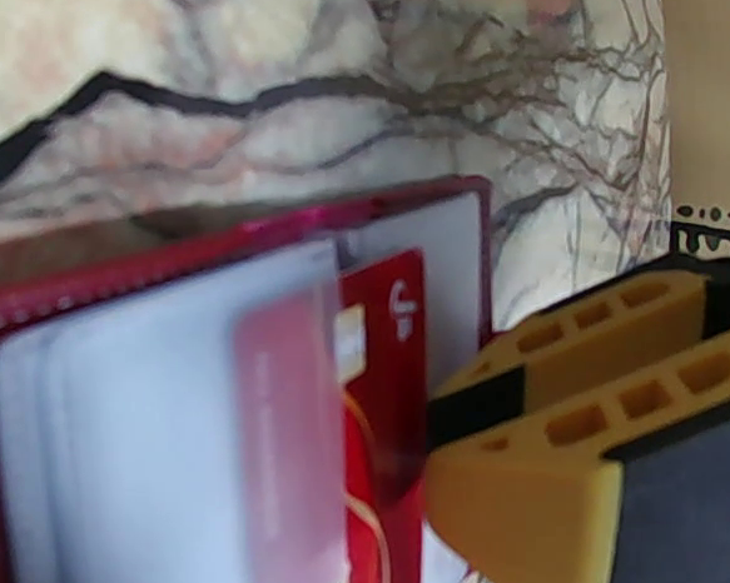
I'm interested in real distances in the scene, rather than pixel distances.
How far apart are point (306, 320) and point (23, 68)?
0.176ft

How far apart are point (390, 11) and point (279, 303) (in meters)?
0.073

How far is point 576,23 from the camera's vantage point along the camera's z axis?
11.45 inches

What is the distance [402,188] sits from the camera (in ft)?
0.536

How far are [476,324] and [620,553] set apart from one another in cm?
7.3

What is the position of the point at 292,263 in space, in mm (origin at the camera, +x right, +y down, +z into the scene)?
(-10, -4, 113)

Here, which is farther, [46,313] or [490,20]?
[490,20]

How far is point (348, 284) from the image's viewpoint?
12.8 centimetres

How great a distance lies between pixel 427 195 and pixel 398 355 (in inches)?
1.39

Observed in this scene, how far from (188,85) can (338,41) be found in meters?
0.041

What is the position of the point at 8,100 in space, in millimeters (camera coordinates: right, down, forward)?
(-37, -21, 80)

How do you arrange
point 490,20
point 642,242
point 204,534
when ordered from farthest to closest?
point 642,242 > point 490,20 > point 204,534

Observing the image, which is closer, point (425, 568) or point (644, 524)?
point (644, 524)

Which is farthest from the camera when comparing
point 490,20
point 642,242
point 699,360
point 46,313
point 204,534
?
point 642,242

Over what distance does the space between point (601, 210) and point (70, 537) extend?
0.298 m

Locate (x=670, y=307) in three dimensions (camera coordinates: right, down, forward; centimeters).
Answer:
(6.0, 0.2, 15.4)

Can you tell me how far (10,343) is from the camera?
0.240 ft

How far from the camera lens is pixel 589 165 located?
0.313 metres

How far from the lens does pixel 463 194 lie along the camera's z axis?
0.561ft

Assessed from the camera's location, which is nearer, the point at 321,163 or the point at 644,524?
the point at 644,524

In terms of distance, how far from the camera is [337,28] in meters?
0.138

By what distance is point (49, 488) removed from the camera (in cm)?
7.9

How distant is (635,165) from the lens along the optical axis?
41.6 cm
